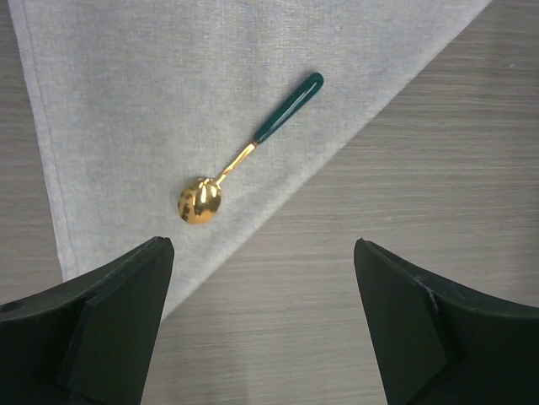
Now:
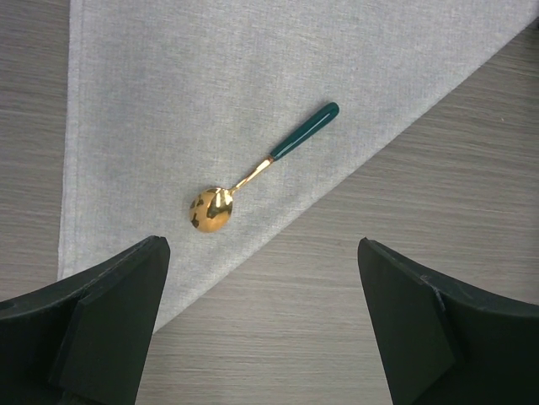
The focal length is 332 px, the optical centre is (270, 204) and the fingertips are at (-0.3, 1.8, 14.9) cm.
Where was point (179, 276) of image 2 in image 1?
[178, 266]
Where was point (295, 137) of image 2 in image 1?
[278, 117]
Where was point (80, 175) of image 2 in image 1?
[62, 182]
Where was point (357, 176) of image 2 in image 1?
[349, 148]
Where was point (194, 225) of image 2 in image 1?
[184, 219]
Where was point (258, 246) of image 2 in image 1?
[251, 232]
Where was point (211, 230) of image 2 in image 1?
[203, 221]
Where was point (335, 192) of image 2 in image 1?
[327, 168]
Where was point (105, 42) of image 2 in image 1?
[56, 35]
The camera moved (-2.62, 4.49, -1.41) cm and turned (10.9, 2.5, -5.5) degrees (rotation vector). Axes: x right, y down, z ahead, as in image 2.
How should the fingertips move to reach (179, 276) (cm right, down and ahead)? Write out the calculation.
Same point in image 1: (178, 266)
Lens distortion: small
With the camera's turn undone = (178, 266) rotated by (-10.9, -2.5, 5.5) degrees = (148, 325)
Parallax in y = 325 - 276 = 49 px
Pixels from centre = 325 - 204 = 121 px
Depth = (focal length · move down - pixels from centre · move ahead) / parallax = (332 · 4.49 - 121 · (-1.41)) / 49 = (1490.68 - (-170.61)) / 49 = 1661.29 / 49 = 33.9 cm
Right of the camera = (x - centre x) · depth / focal length = (179 - 270) · 33.9 / 332 = -9.3 cm
Down from the camera = (y - centre y) · depth / focal length = (276 - 204) · 33.9 / 332 = 7.4 cm
Offset = (right, down, depth) - fingertips = (-9.3, 7.4, 33.9) - (-0.3, 1.8, 14.9) = (-9.0, 5.6, 19.0) cm
Between the fingers? no
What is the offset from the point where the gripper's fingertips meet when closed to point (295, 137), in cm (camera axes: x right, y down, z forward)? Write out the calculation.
Same point in image 1: (278, 117)
Lens distortion: small
With the camera's turn undone = (278, 117) rotated by (-10.9, -2.5, 5.5) degrees = (269, 182)
Parallax in y = 182 - 137 = 45 px
Pixels from centre = 182 - 204 = -22 px
Depth = (focal length · move down - pixels from centre · move ahead) / parallax = (332 · 4.49 - (-22) · (-1.41)) / 45 = (1490.68 - 31.02) / 45 = 1459.66 / 45 = 32.4 cm
Right of the camera = (x - centre x) · depth / focal length = (295 - 270) · 32.4 / 332 = 2.4 cm
Down from the camera = (y - centre y) · depth / focal length = (137 - 204) · 32.4 / 332 = -6.5 cm
Offset = (right, down, depth) - fingertips = (2.4, -6.5, 32.4) - (-0.3, 1.8, 14.9) = (2.7, -8.3, 17.5) cm
Between the fingers? no
